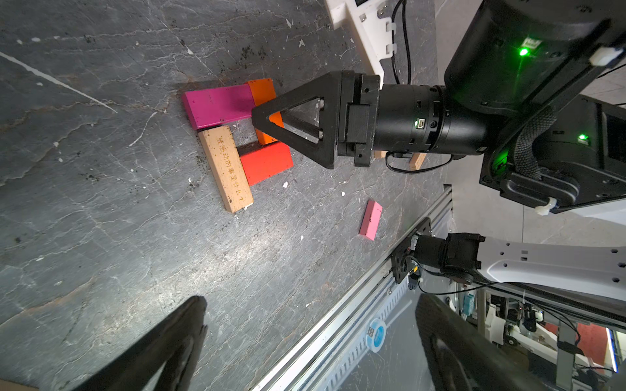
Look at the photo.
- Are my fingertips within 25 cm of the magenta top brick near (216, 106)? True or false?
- True
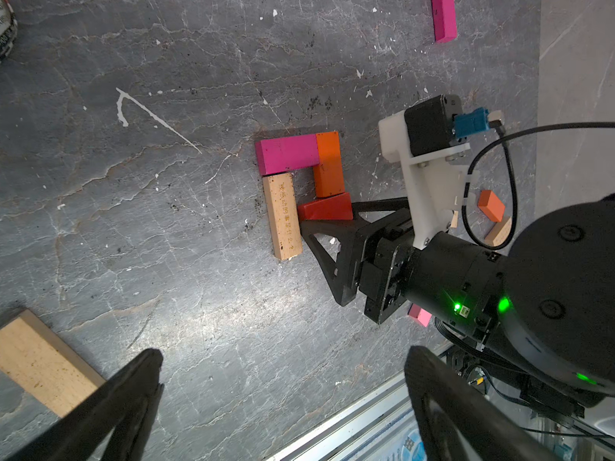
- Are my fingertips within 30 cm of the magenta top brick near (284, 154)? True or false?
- True
